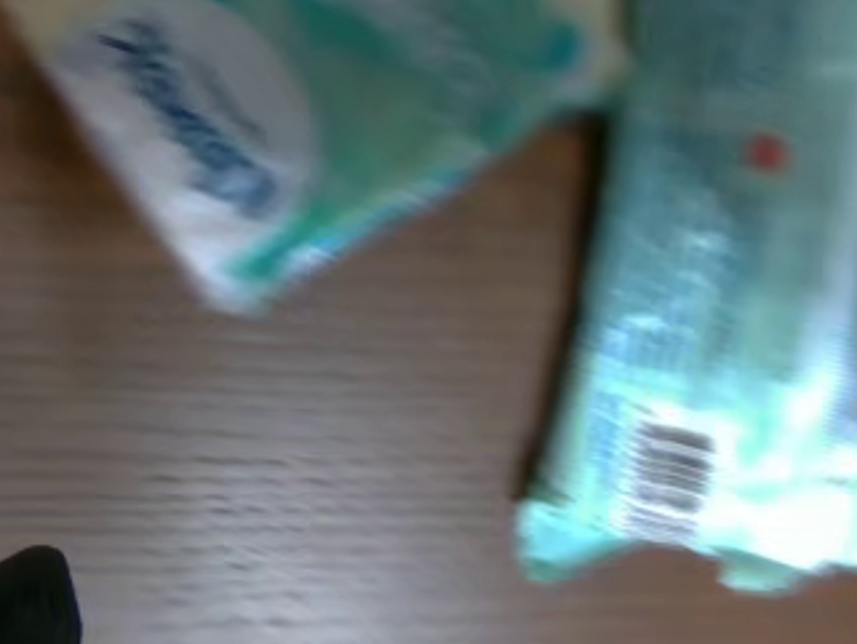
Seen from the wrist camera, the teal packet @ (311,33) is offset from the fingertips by 2.2cm left.
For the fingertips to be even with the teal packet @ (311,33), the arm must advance 4.7cm.
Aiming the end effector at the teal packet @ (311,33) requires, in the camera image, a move up.
